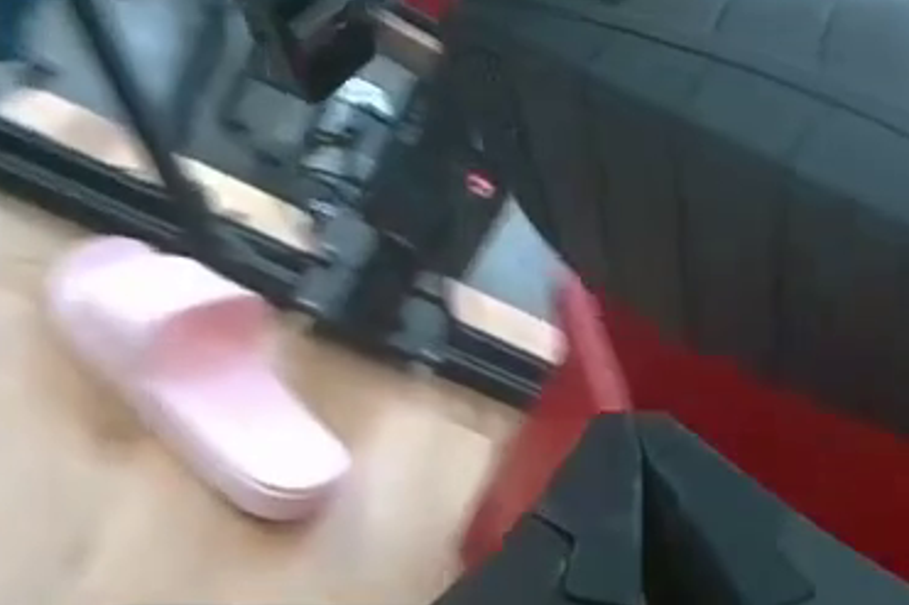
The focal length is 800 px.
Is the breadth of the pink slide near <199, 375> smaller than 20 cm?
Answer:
Yes
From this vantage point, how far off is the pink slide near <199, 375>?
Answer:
499 mm
